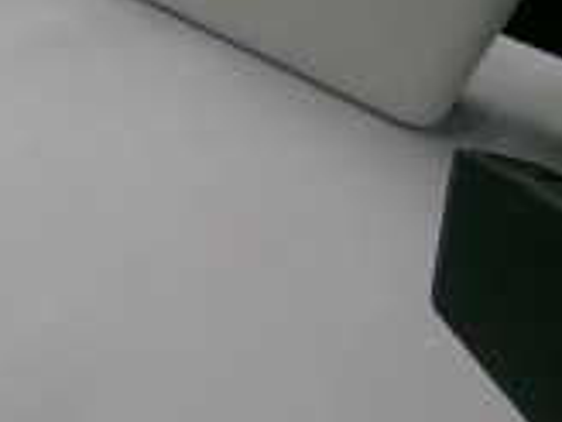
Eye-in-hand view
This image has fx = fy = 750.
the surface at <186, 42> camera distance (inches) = 16.6
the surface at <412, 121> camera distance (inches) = 16.5
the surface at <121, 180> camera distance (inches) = 12.0
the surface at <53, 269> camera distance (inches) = 9.9
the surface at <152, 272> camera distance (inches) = 10.5
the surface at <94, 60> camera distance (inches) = 14.7
